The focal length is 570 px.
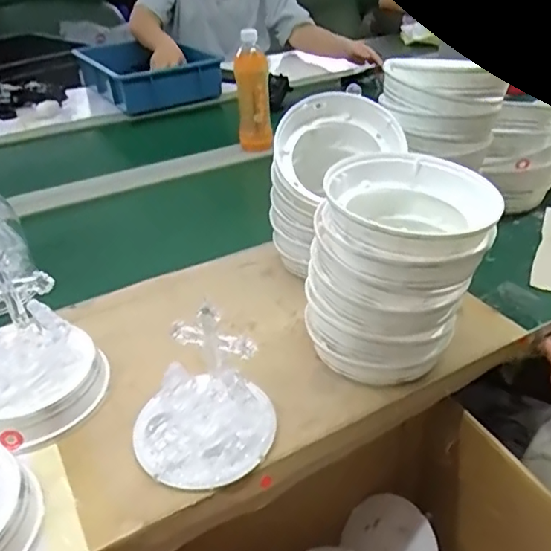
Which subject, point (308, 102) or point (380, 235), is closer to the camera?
point (380, 235)

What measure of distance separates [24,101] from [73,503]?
1109 mm

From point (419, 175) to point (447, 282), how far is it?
13.8 centimetres

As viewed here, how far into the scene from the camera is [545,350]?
641mm

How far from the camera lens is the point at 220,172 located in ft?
3.62

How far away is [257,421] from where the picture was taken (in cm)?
52.7

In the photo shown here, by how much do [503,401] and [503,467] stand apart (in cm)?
23.9

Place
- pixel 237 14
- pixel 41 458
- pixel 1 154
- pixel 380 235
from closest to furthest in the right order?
pixel 380 235
pixel 41 458
pixel 1 154
pixel 237 14

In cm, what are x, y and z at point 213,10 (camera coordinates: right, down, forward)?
(-17.1, -73.9, 158.1)

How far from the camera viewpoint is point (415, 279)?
480 millimetres

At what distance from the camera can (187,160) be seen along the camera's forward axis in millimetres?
1083

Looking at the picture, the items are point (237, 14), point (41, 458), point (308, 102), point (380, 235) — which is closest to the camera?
point (380, 235)

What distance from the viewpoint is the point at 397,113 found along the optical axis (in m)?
0.70

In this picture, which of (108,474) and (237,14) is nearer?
(108,474)

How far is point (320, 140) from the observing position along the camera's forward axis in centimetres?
72.9

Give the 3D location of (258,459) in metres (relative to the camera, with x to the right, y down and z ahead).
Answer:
(-0.015, 0.163, 0.502)

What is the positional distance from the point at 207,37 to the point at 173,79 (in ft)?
1.36

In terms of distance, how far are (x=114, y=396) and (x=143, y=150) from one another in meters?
0.94

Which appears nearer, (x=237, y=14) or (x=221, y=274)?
(x=221, y=274)

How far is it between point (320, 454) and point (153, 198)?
26.09 inches

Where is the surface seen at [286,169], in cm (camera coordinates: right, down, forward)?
(1.4, -13.0, 69.6)

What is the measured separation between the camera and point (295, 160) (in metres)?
0.72

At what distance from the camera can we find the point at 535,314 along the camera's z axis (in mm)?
662
